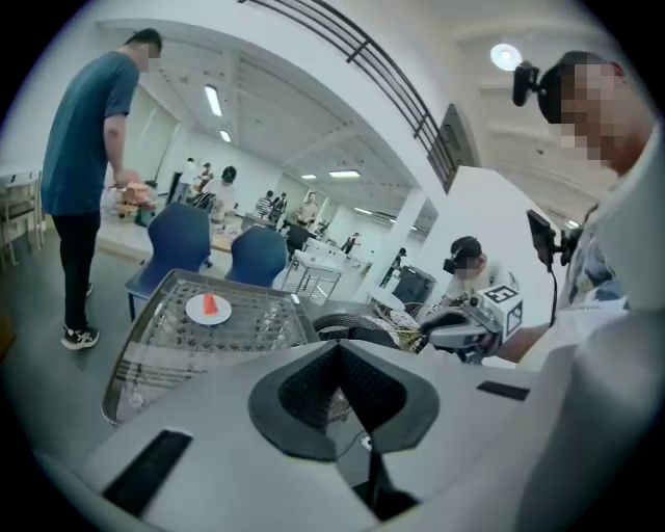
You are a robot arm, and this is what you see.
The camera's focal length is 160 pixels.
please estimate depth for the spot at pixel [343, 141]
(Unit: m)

~2.47m

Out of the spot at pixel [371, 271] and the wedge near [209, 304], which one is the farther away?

the spot at pixel [371, 271]

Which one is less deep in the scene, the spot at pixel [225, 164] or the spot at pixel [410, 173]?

the spot at pixel [410, 173]

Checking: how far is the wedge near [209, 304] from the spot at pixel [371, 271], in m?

~2.64m

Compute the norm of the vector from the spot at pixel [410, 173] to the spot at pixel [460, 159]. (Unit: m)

~4.42m

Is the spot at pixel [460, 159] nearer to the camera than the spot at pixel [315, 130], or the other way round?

the spot at pixel [315, 130]

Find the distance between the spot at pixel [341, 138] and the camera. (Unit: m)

~2.27m

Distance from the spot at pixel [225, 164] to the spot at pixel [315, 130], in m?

~3.95m

